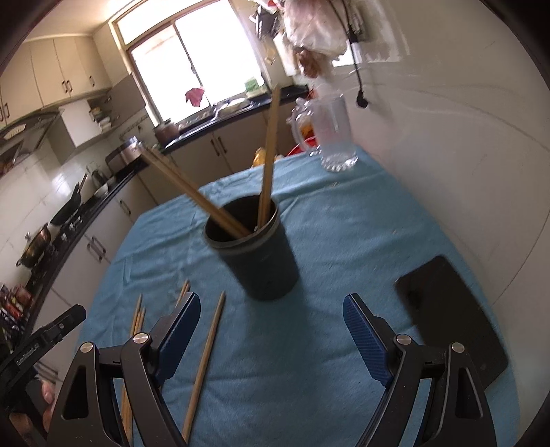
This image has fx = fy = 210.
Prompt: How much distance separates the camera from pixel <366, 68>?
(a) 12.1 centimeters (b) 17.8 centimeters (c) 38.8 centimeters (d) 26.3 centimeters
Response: (c)

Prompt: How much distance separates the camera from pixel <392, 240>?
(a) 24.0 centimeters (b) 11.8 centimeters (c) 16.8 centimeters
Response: (a)

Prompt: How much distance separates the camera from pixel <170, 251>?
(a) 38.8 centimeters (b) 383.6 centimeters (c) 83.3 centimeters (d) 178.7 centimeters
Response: (a)

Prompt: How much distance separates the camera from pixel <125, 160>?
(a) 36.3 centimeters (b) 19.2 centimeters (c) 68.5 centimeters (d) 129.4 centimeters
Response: (d)

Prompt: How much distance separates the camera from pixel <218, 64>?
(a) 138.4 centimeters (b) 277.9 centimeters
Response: (a)

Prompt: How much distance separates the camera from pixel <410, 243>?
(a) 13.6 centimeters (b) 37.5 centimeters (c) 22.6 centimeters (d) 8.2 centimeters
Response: (c)

